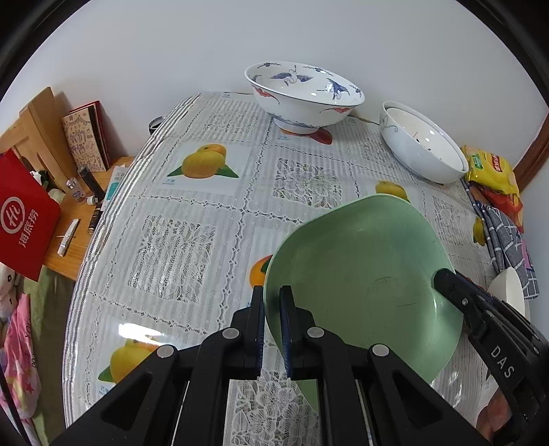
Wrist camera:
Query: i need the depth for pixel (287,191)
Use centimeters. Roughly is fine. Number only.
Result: 23
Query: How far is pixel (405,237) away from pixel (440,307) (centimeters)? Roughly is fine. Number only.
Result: 7
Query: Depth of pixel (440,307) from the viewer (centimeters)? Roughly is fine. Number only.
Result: 13
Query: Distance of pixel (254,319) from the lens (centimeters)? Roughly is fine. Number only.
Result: 9
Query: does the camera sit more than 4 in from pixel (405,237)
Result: Yes.
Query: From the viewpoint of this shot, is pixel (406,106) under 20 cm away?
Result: No.
